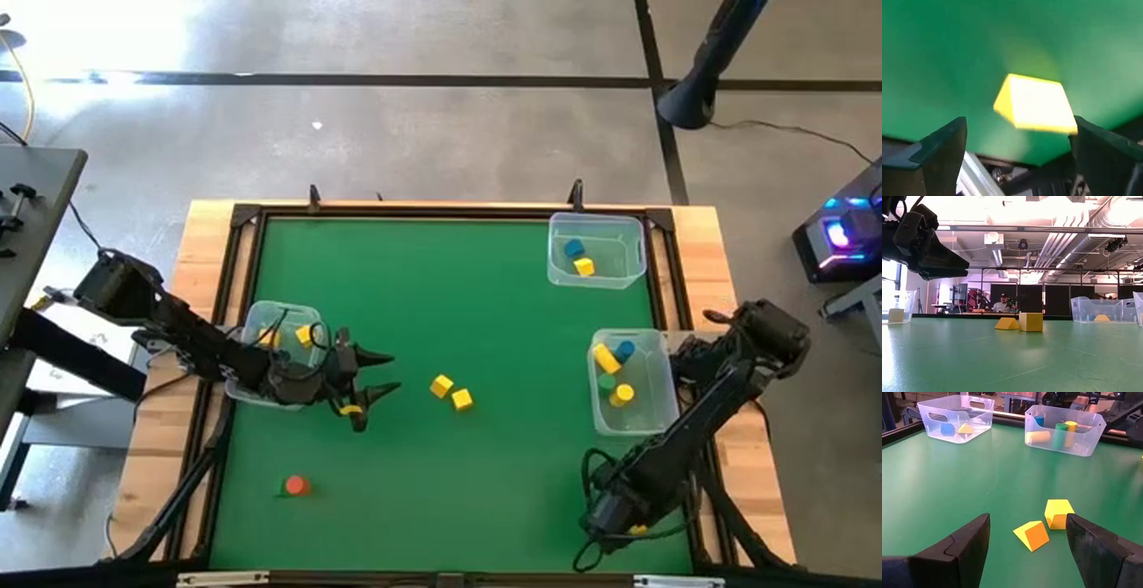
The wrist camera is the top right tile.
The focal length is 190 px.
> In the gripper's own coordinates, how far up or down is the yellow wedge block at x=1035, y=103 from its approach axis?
up by 0.017 m
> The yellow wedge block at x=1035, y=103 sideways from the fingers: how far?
right by 0.007 m
